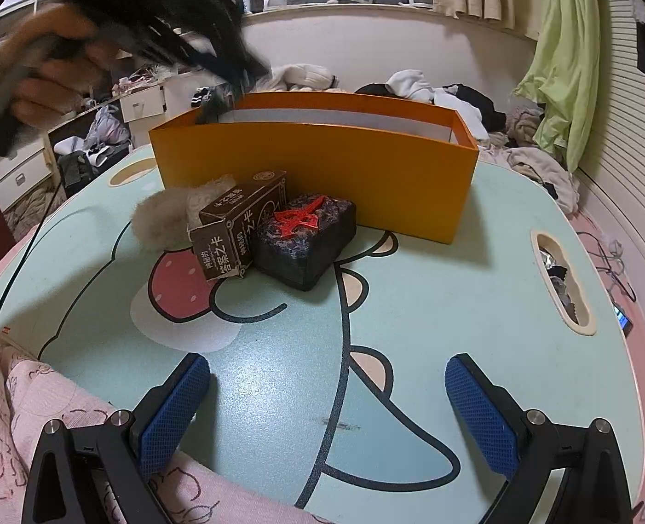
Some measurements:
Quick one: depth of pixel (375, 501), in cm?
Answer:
Roughly 7.2cm from the viewpoint.
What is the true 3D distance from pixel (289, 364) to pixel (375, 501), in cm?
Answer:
Just about 6.8cm.
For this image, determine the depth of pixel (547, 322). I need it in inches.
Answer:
The camera is 4.9in from pixel (547, 322).
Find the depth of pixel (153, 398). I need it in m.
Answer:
About 0.072m.
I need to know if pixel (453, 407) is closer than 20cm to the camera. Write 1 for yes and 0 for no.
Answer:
1
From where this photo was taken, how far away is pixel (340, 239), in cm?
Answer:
Estimated at 16.3cm.
